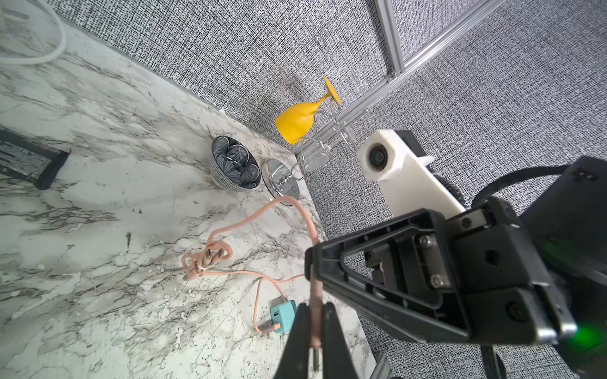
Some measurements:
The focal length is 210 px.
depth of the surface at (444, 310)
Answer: 0.100 m.
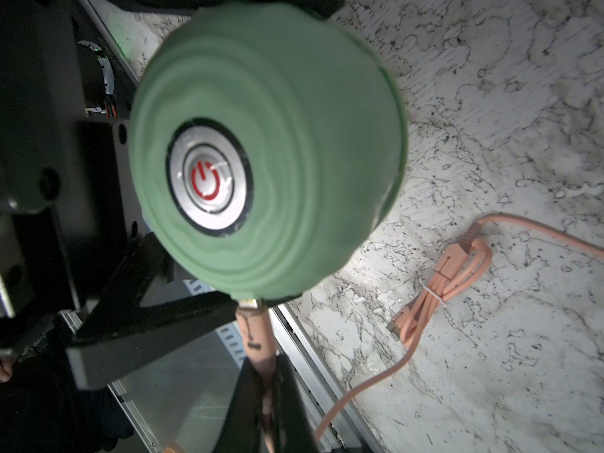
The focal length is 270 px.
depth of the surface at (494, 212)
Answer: 0.205 m.
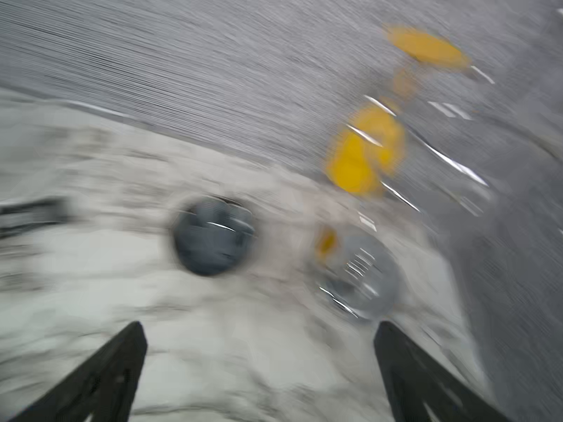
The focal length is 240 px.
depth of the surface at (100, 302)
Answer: 0.281 m.
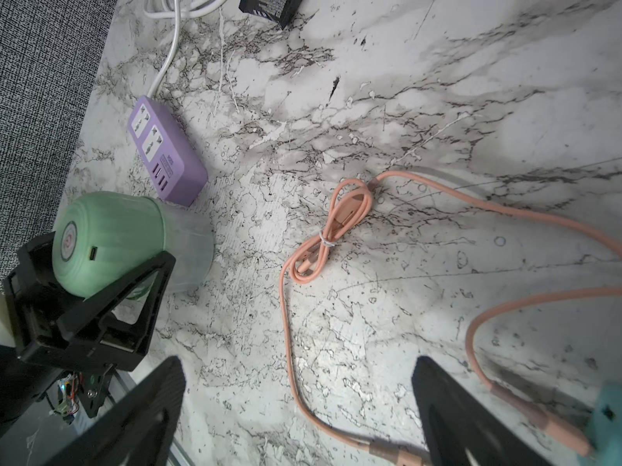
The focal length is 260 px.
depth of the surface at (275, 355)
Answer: 0.226 m.
